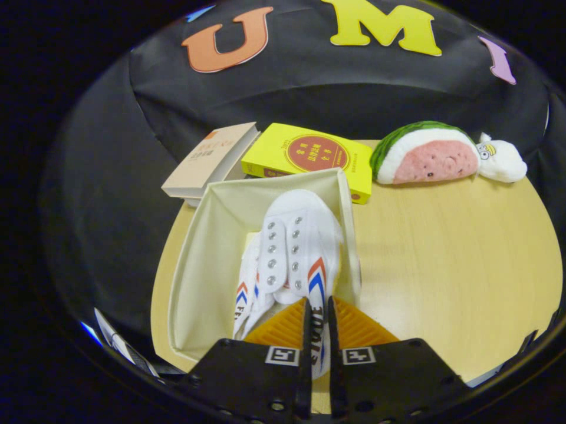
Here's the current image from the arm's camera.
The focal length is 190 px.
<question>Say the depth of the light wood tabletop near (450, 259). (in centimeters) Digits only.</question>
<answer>21.7</answer>
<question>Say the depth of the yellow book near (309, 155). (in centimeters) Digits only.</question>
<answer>36.7</answer>
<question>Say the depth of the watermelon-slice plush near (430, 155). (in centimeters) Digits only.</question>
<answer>27.3</answer>
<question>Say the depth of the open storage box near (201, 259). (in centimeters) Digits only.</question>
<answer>22.5</answer>
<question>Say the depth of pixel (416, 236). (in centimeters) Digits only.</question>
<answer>27.3</answer>
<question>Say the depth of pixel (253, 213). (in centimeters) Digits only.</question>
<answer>28.7</answer>
